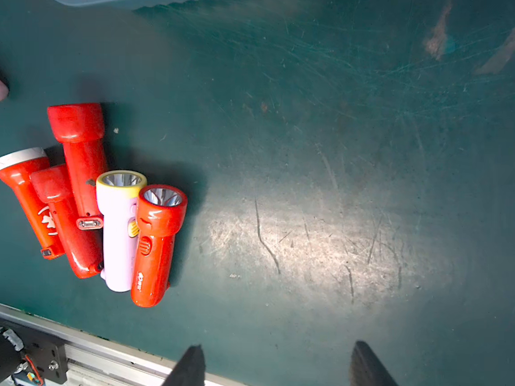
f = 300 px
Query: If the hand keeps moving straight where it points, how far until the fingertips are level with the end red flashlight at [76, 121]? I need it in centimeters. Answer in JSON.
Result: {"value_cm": 22.4}
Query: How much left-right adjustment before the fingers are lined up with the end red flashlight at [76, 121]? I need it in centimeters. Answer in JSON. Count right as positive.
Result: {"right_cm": -18.7}
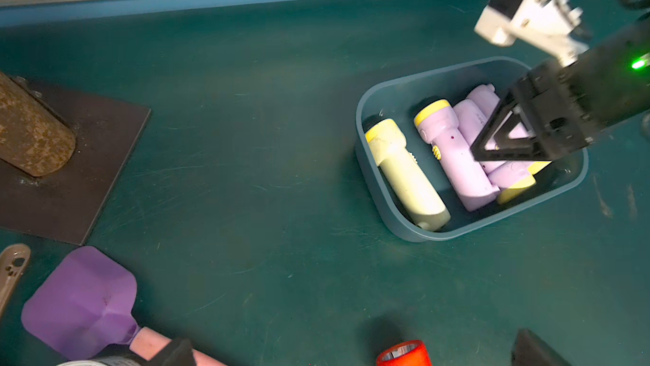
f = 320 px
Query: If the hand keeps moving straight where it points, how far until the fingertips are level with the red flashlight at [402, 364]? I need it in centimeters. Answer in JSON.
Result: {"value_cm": 9.4}
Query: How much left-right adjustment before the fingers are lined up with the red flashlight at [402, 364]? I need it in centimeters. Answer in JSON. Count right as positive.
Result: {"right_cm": 4.1}
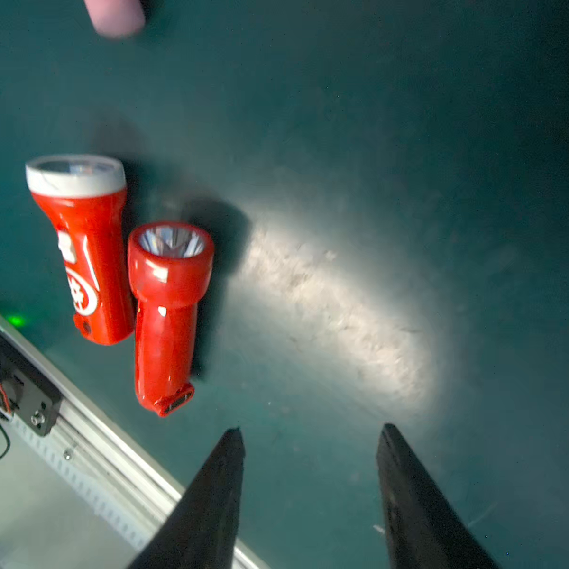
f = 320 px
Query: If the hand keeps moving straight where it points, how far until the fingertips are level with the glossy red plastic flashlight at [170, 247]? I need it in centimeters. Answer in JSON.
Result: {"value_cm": 10.2}
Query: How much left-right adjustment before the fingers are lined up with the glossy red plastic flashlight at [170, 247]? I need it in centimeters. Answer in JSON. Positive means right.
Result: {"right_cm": -7.8}
